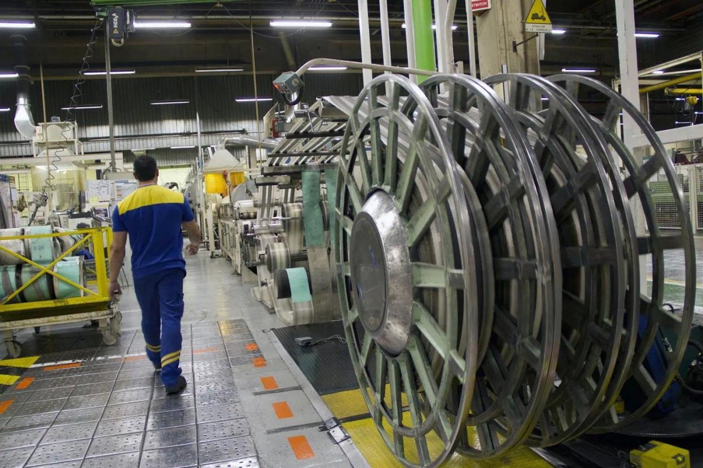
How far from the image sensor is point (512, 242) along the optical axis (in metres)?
2.24

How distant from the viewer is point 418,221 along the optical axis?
238 cm

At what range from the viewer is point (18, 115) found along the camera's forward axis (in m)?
16.8

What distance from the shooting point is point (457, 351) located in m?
2.22

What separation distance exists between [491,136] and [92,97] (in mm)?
26341

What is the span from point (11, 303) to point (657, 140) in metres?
5.96

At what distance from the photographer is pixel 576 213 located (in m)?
2.32

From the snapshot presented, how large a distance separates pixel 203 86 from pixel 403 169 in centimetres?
2565

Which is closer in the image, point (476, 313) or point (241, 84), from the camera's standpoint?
point (476, 313)

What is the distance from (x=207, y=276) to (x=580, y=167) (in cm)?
1016

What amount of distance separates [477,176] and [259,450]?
6.76 feet

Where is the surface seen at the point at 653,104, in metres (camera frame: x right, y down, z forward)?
(14.38, -6.15, 26.56)

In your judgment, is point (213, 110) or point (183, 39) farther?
point (213, 110)

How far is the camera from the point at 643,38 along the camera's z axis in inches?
863

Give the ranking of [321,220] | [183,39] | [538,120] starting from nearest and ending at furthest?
[538,120] → [321,220] → [183,39]

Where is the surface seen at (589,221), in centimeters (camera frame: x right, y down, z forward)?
(96, -5, 224)

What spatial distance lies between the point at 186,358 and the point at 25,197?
31.5 feet

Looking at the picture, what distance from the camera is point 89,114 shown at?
25.6 metres

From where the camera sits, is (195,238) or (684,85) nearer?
(195,238)

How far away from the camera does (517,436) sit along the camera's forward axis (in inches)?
79.7

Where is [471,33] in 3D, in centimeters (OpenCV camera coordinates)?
(96, -160, 446)

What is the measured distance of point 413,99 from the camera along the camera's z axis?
2.48 metres

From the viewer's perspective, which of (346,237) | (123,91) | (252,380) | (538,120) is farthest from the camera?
(123,91)
